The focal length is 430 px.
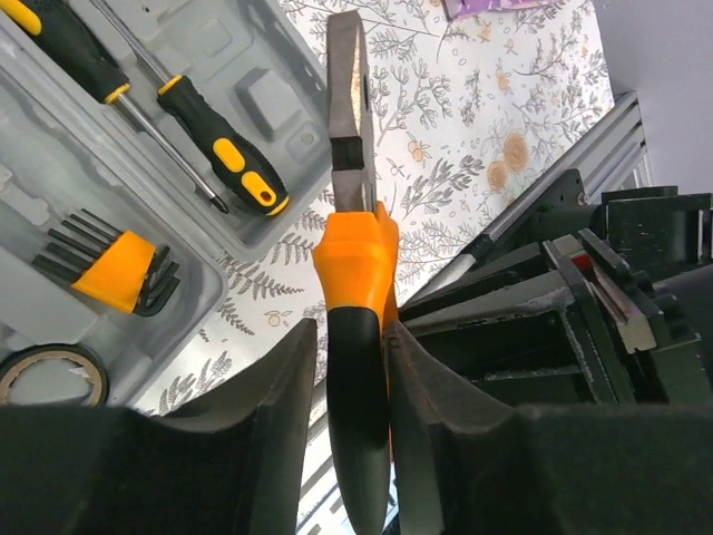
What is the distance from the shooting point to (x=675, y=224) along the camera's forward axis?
317 millimetres

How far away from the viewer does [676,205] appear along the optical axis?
31.7cm

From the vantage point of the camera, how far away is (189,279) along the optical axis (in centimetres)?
23.1

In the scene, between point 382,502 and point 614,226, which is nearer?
point 382,502

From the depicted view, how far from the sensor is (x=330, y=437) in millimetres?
124

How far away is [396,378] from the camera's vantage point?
0.328ft

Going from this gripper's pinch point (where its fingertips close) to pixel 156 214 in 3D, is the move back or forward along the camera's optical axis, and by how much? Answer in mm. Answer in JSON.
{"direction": "forward", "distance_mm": 59}

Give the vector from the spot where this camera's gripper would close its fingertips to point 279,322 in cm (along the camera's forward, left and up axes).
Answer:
(12.8, 4.7, -1.3)

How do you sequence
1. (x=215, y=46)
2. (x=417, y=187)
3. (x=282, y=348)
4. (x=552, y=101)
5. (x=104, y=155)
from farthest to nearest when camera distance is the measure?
(x=552, y=101) → (x=417, y=187) → (x=215, y=46) → (x=104, y=155) → (x=282, y=348)

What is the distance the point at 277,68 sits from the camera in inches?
10.07

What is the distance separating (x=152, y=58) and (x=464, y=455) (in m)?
0.233

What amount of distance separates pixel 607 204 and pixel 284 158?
26.8cm

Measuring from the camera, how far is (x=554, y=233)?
1.339ft

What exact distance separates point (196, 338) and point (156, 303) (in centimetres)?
3.3

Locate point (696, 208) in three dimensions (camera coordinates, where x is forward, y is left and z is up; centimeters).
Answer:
(31.0, -24.5, 4.7)

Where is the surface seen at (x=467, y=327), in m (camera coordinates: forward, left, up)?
(0.139, -0.035, -0.017)

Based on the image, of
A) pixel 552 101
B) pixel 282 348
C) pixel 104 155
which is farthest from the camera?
pixel 552 101

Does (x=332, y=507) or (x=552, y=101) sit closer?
(x=332, y=507)

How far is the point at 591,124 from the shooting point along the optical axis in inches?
20.33

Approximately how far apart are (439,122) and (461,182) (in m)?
0.055

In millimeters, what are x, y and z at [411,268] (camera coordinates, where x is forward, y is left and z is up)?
(346, -42, 4)

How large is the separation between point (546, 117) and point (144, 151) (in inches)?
16.08

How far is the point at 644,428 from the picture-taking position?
0.108ft

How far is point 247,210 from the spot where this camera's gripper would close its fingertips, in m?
0.125

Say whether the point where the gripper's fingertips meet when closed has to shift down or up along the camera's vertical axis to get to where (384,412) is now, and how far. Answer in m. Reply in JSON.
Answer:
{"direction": "down", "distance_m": 0.021}

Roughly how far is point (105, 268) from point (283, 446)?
0.167 m

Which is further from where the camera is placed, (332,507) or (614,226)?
(614,226)
